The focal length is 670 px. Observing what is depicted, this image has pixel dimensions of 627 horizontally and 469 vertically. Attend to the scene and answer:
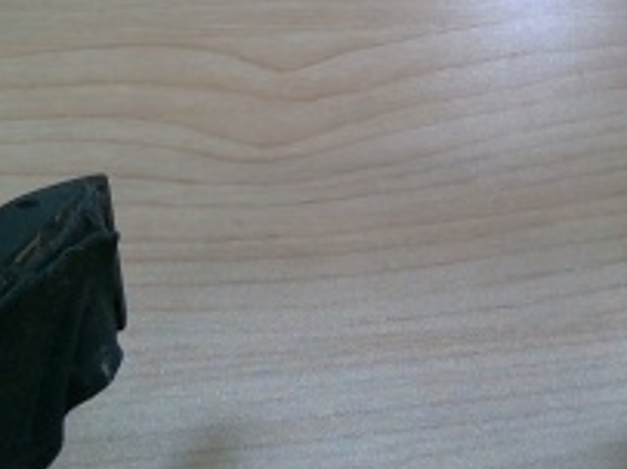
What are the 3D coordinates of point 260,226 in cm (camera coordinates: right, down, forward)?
(-1.1, -0.2, 14.3)

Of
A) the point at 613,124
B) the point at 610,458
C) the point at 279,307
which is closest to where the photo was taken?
the point at 610,458

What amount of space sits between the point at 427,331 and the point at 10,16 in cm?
14.3

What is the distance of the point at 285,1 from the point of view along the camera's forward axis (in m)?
0.18

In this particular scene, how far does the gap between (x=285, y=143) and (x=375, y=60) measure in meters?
0.04

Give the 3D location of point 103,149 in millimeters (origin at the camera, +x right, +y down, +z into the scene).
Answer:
(-48, -20, 158)

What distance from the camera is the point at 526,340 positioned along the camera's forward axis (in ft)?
0.41

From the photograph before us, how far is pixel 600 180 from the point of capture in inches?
5.63

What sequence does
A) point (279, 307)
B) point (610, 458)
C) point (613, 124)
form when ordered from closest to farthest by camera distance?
1. point (610, 458)
2. point (279, 307)
3. point (613, 124)

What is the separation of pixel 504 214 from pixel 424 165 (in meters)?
0.02

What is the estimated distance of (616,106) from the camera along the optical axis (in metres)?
0.15

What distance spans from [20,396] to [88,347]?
0.01 m

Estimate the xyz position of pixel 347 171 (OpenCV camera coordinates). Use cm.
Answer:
(0.8, -1.4, 14.9)

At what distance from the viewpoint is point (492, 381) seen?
120 millimetres

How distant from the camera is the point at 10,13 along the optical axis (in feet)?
0.62

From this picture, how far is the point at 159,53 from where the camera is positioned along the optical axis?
175 millimetres

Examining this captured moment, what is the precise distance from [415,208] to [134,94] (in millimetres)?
76

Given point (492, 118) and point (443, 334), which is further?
point (492, 118)

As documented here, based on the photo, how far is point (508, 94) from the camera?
0.16m

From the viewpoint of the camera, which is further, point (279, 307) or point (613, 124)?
point (613, 124)

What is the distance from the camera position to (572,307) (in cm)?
12.7

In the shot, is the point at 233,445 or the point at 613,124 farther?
the point at 613,124
